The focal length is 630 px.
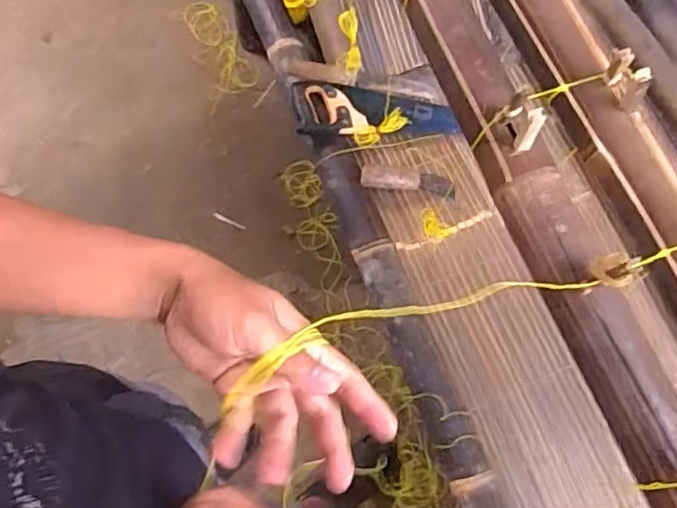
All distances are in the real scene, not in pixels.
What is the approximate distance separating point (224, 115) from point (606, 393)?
51.90 inches

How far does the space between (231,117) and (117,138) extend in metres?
0.308

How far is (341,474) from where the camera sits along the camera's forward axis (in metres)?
0.407

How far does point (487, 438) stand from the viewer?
1075mm

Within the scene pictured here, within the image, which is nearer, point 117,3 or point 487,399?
point 487,399

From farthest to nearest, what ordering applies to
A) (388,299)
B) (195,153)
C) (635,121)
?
(195,153), (388,299), (635,121)

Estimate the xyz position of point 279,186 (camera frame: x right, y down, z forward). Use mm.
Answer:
(-154, -176, 1653)

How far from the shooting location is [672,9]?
1299 millimetres

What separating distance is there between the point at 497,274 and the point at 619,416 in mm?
614

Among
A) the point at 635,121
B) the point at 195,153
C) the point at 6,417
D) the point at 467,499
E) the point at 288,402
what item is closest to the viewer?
the point at 6,417

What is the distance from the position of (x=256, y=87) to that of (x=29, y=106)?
1.955ft

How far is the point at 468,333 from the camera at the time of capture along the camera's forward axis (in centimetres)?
111.6

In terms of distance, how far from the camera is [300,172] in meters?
1.639

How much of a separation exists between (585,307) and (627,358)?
5.8 cm

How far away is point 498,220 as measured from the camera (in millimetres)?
1221

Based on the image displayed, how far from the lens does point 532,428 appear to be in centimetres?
109.3

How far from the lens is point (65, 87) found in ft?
5.533

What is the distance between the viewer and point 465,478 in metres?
1.060

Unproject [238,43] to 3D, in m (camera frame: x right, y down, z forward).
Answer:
(-0.278, -0.584, 1.756)

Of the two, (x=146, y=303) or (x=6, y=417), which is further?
(x=146, y=303)

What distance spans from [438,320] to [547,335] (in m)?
0.206

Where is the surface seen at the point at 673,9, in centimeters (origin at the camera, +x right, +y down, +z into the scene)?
(70.5, -51.6, 130.0)

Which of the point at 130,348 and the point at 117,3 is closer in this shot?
the point at 130,348
